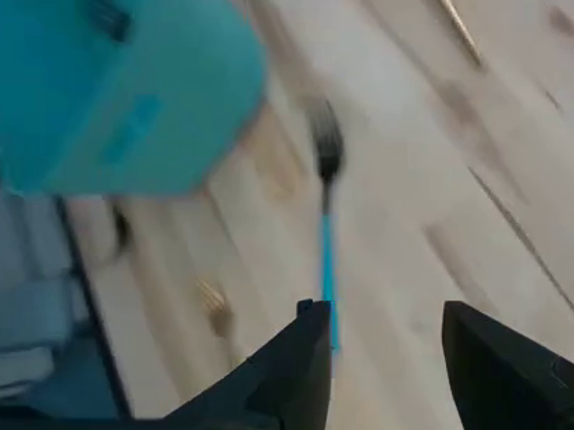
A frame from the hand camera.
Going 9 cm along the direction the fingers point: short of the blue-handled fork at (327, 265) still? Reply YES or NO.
YES
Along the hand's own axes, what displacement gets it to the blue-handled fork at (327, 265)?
Move 30 mm to the left, 64 mm down and 186 mm forward.
